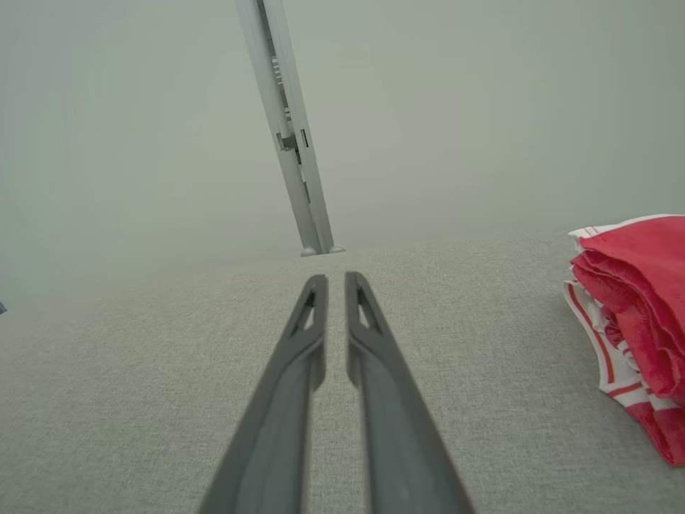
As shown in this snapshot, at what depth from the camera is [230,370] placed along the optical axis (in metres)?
0.300

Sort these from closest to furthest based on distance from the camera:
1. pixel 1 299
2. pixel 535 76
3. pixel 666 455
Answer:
pixel 666 455 < pixel 535 76 < pixel 1 299

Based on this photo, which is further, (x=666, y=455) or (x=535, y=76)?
(x=535, y=76)

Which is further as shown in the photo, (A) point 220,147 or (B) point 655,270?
(A) point 220,147

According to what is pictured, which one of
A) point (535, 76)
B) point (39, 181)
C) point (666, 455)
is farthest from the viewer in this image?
point (39, 181)

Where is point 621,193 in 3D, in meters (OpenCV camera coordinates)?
(0.550, -0.125, 0.708)

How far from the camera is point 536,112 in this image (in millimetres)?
654

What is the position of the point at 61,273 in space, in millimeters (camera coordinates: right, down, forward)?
(-782, 45, 923)

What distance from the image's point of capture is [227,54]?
25.81 inches

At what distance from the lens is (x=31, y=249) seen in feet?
2.928

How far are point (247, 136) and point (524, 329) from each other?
25.09 inches

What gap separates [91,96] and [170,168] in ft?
0.701

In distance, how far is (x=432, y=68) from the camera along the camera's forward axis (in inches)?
24.91

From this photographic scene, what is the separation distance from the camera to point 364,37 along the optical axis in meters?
0.617

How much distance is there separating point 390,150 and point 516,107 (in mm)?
236

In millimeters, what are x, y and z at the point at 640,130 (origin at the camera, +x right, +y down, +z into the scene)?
(546, -232, 653)

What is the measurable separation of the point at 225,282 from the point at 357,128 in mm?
411

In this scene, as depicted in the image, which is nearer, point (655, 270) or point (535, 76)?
point (655, 270)

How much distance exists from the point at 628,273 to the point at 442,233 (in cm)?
56.1

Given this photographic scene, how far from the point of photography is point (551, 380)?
241 mm

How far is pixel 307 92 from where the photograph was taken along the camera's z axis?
0.666 metres

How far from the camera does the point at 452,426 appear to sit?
224mm

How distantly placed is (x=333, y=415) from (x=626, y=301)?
0.204 metres
